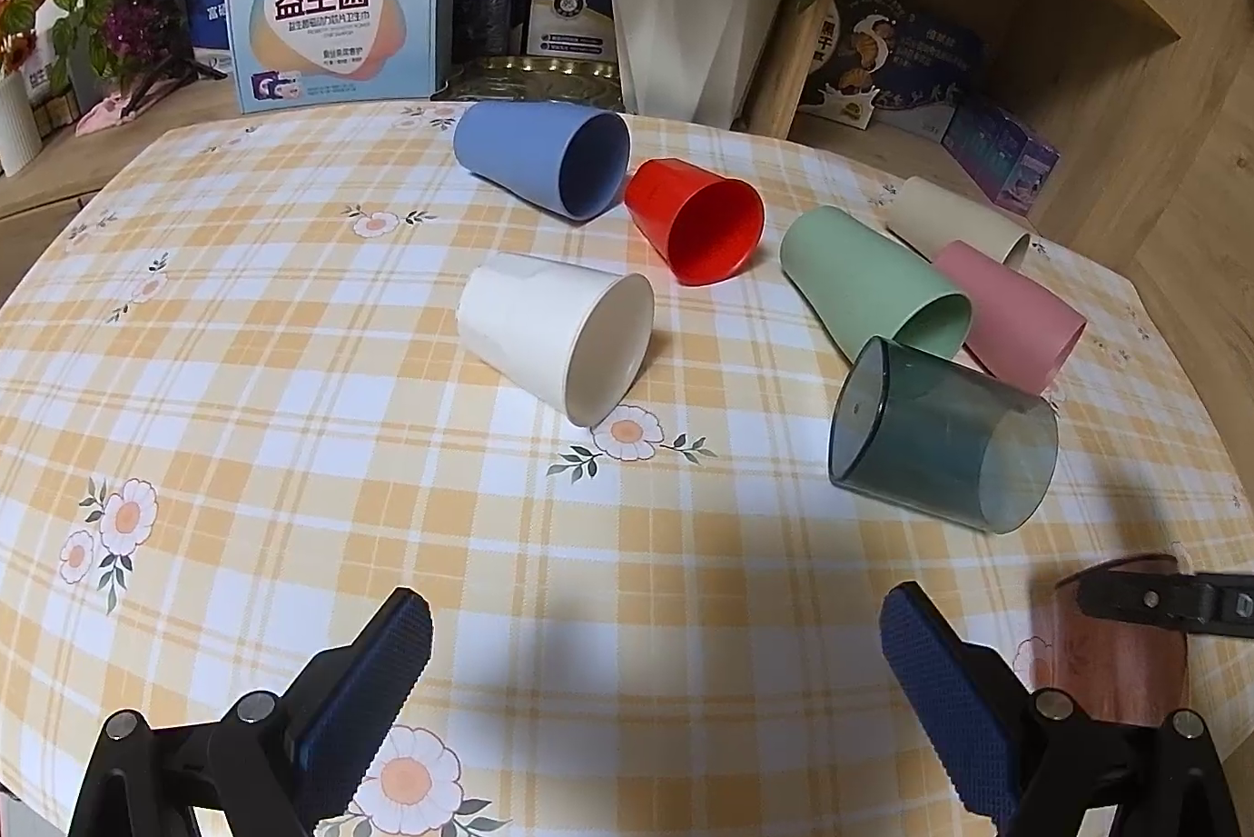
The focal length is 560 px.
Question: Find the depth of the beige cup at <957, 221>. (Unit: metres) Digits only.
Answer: 0.342

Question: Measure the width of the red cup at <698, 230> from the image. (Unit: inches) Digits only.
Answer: 3.3

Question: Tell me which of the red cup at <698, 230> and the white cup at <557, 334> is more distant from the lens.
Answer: red cup

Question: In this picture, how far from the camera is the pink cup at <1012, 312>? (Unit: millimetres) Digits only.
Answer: 282

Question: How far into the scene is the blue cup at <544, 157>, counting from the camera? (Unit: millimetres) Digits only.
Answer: 285

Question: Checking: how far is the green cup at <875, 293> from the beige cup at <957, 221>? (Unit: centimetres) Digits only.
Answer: 16.9

